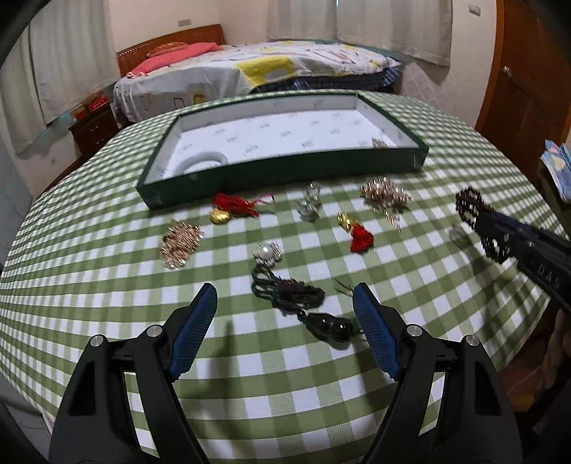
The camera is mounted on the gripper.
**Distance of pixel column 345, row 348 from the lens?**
122 mm

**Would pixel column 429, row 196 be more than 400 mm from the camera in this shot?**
nope

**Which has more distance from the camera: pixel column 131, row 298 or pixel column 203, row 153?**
pixel column 203, row 153

